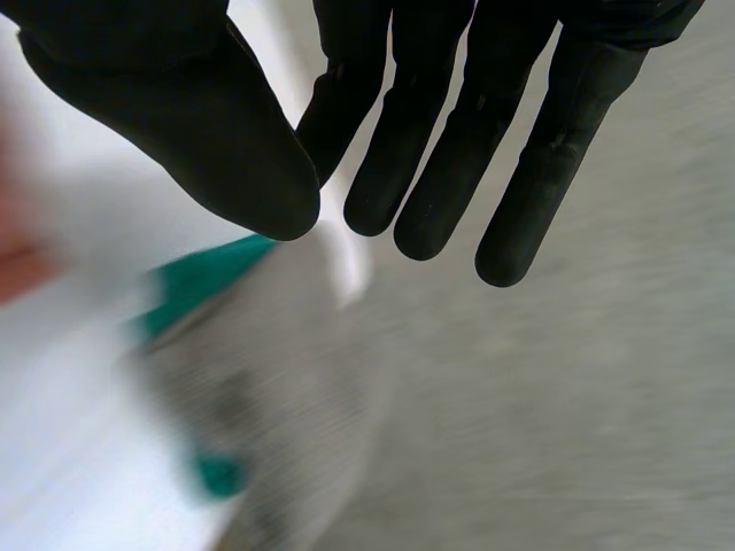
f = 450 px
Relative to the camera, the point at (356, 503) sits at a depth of 40.7 in.
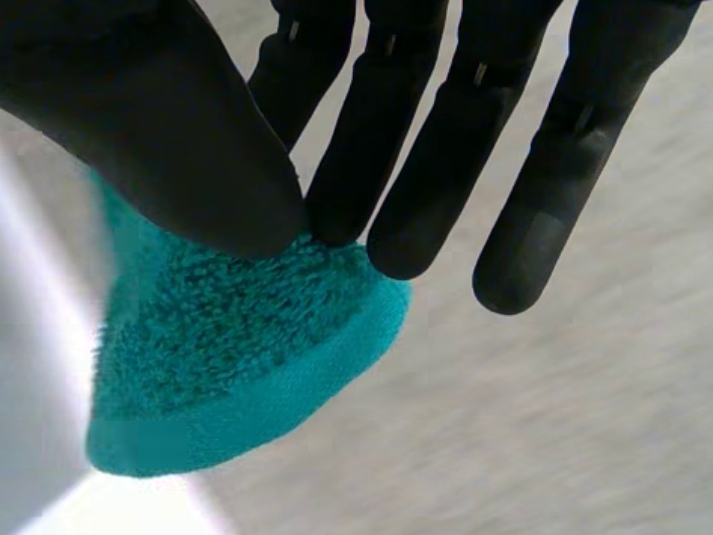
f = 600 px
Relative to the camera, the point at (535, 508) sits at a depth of 24.0 in.
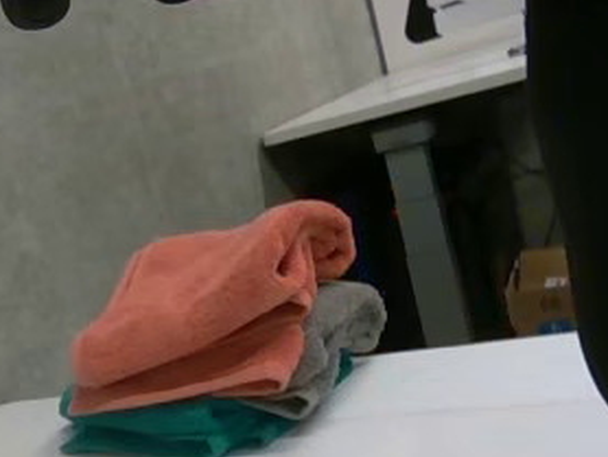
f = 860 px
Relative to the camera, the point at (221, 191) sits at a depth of 63.3 in.
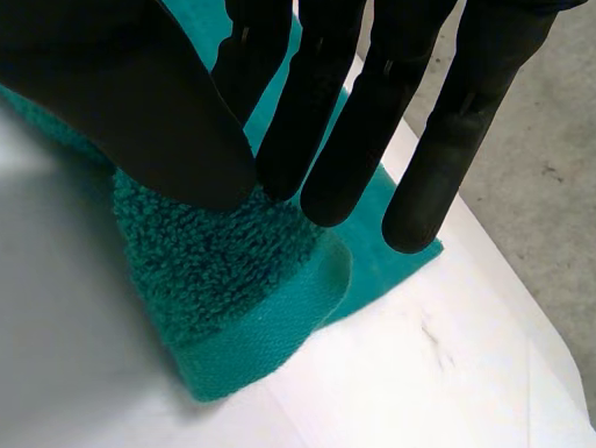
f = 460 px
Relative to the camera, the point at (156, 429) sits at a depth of 5.1 in.
